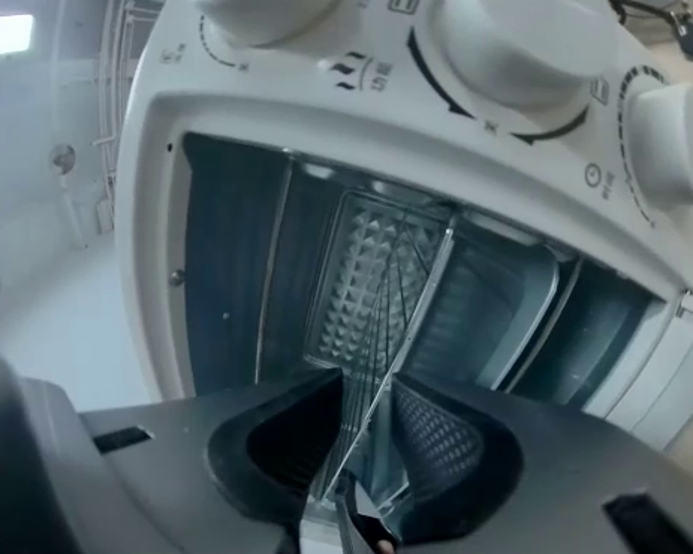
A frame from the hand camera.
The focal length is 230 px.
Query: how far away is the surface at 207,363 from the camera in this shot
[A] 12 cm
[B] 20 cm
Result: A
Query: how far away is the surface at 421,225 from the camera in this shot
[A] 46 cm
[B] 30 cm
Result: B
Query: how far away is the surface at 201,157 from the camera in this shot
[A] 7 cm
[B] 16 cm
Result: A
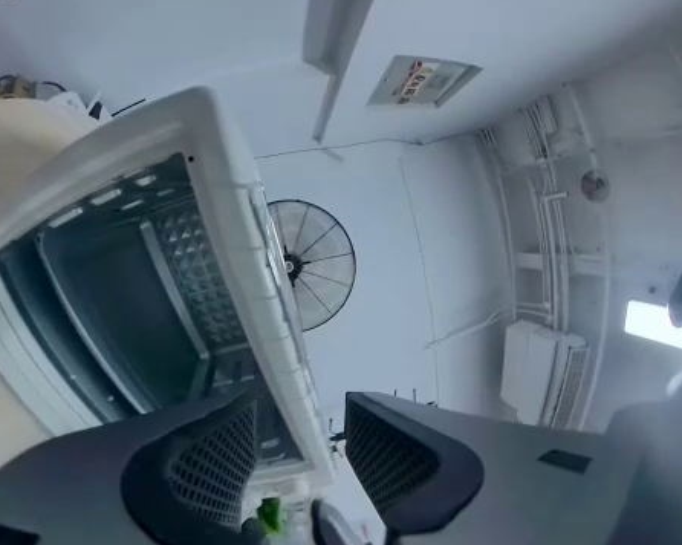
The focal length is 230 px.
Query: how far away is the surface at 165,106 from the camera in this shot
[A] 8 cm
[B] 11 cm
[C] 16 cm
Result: A
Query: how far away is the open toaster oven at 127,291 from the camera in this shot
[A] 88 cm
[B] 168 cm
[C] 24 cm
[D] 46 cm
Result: C
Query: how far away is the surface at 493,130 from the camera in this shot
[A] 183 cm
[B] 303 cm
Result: A
